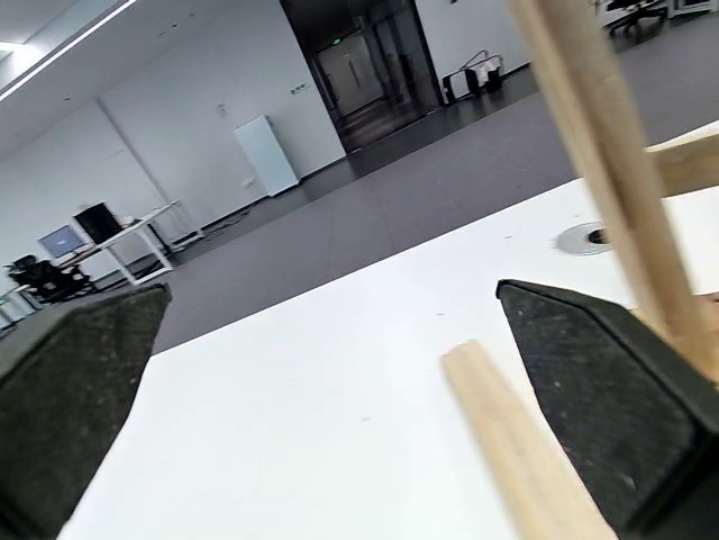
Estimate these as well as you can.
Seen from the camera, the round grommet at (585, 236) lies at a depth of 37 cm.
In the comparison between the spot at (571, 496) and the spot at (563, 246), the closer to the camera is the spot at (571, 496).
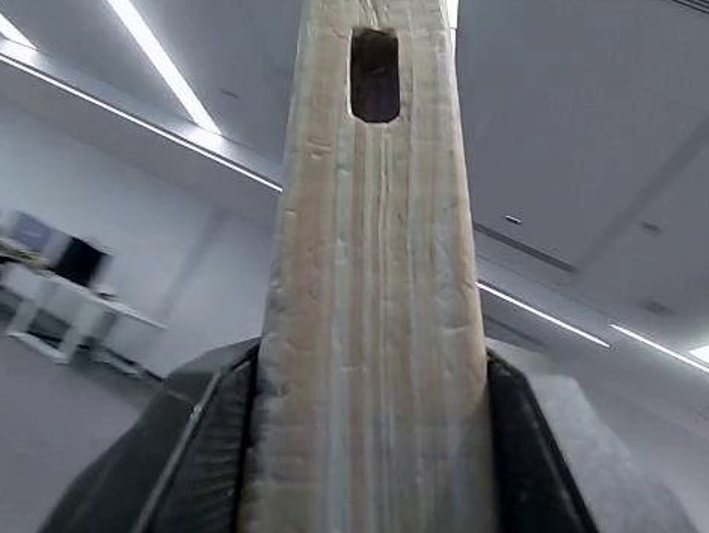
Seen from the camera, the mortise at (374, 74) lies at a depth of 12 cm.
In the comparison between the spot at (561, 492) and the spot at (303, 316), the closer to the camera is the spot at (561, 492).
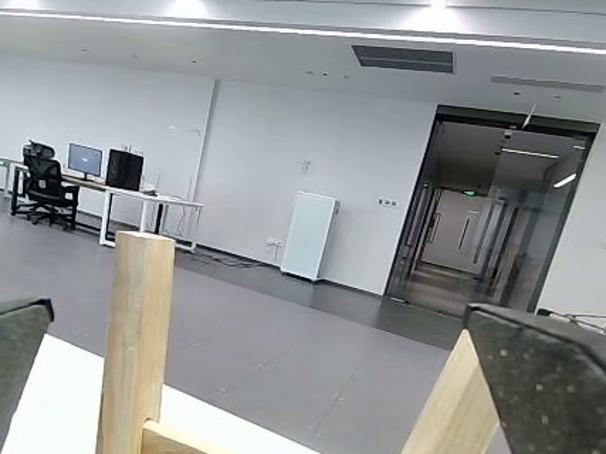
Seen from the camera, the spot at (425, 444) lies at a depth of 15 cm.
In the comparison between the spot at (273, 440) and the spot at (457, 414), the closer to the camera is the spot at (457, 414).
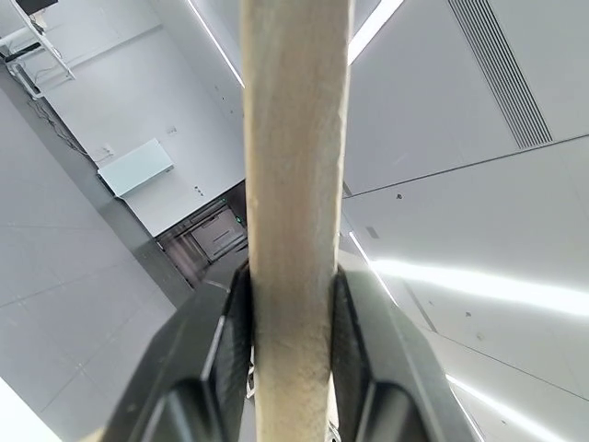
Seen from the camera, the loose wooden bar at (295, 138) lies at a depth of 6 cm.
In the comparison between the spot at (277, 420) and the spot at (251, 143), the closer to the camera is the spot at (251, 143).
